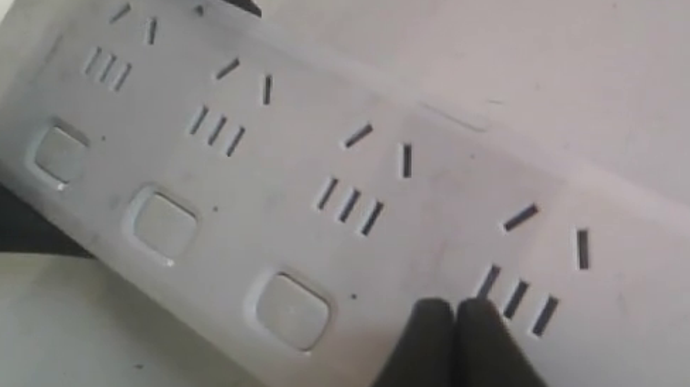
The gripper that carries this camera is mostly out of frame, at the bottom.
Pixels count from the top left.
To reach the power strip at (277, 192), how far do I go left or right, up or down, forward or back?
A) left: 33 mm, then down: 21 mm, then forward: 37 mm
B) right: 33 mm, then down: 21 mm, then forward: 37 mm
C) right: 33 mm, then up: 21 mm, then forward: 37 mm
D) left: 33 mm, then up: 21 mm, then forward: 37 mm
D) left: 33 mm, then up: 21 mm, then forward: 37 mm
